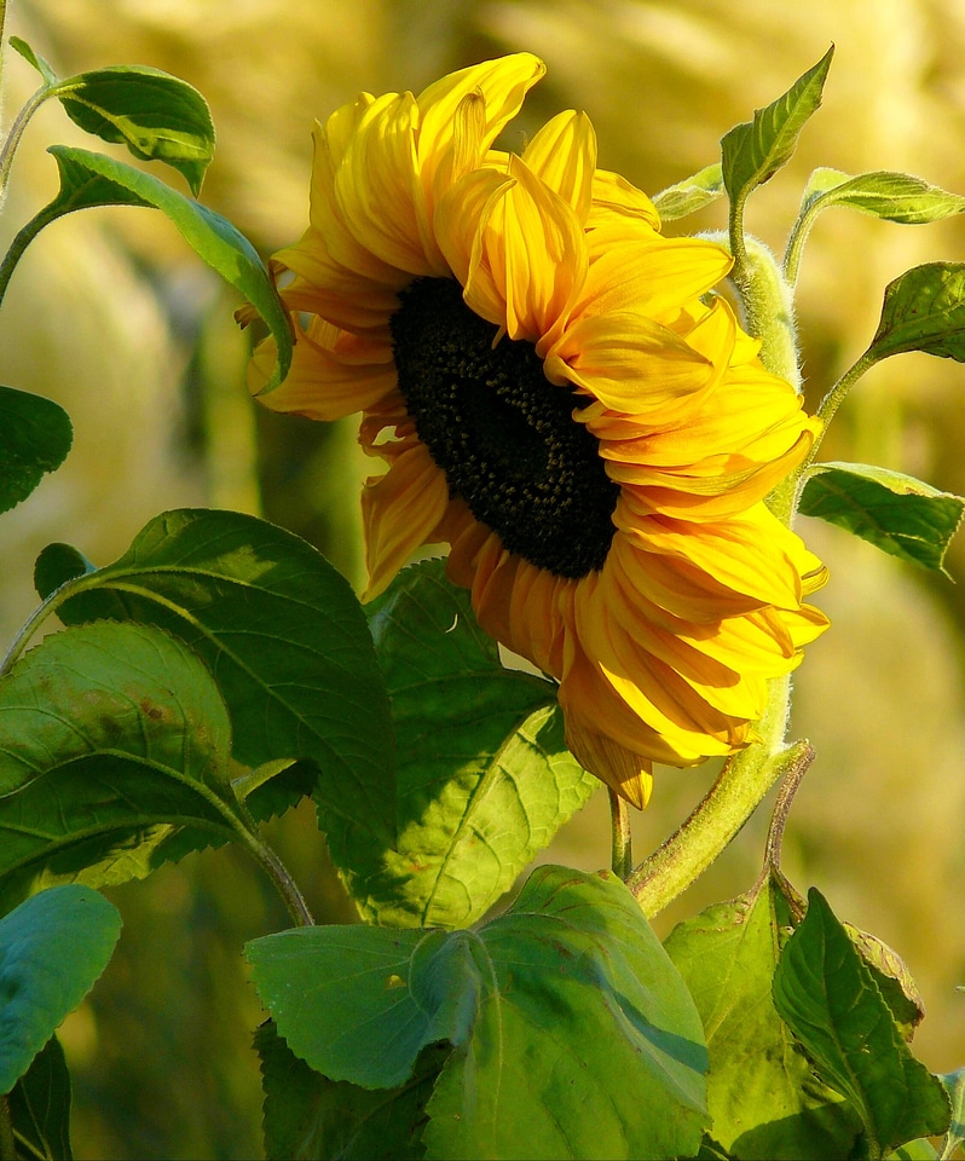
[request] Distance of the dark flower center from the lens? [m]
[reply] 0.500 meters
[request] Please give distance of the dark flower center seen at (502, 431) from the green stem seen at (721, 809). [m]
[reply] 0.114 meters
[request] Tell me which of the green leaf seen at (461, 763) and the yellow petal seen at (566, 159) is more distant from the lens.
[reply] the green leaf
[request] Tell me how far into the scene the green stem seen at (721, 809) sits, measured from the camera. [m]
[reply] 0.471 meters
